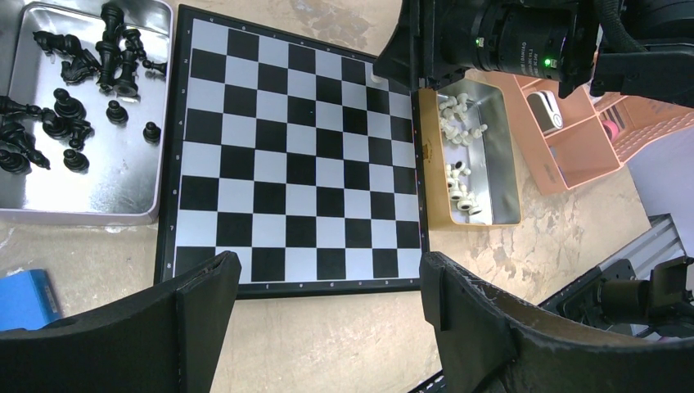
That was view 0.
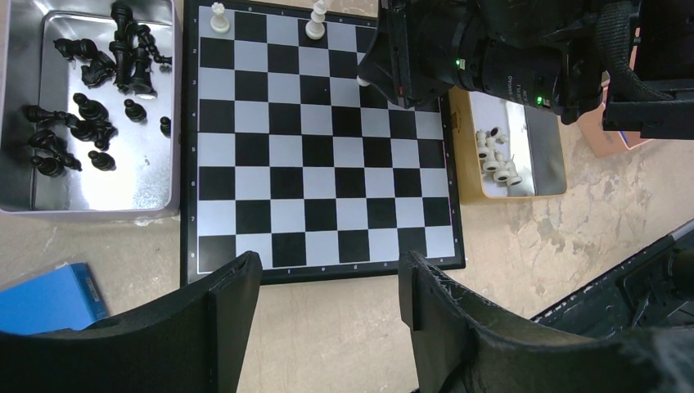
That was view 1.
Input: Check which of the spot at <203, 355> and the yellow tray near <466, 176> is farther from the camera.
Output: the yellow tray near <466, 176>
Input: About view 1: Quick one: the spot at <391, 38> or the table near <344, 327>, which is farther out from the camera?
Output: the table near <344, 327>
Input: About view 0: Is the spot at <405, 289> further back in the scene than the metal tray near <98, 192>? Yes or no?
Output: yes
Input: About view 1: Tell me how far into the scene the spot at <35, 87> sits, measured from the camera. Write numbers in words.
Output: thirty centimetres
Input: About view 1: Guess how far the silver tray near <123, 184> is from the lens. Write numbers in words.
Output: thirty-one centimetres
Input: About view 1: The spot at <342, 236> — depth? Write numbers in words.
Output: thirty-four centimetres
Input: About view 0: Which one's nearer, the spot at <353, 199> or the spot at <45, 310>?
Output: the spot at <45, 310>
